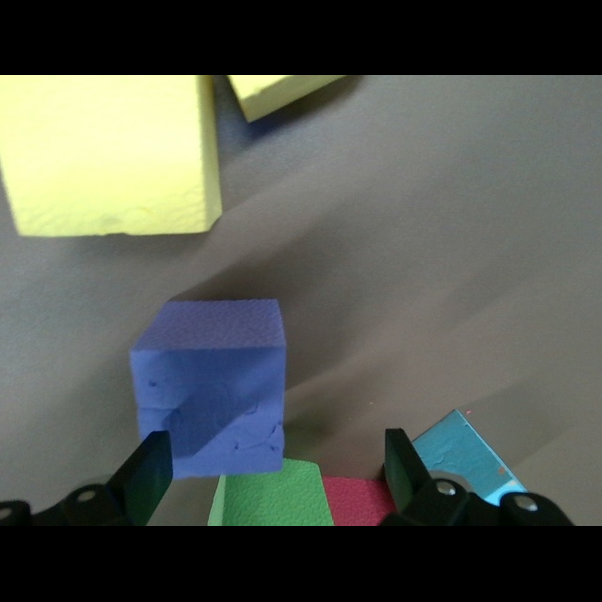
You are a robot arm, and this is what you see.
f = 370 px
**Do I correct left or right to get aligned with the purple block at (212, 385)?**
left

